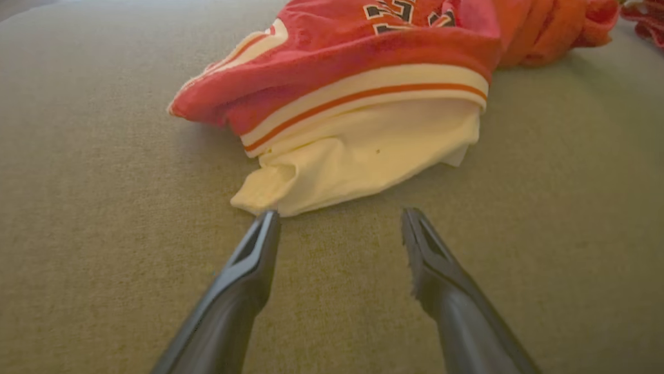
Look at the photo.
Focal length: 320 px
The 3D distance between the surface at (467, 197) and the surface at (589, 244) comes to 7 centimeters.
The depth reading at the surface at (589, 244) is 17 centimeters.
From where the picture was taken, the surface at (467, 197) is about 18 centimeters away.
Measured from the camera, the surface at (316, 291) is 14 centimeters away.
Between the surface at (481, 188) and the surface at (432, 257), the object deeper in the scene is the surface at (481, 188).
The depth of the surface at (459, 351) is 6 centimeters.
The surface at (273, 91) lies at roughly 17 centimeters from the camera.
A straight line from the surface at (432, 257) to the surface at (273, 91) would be 12 centimeters long.
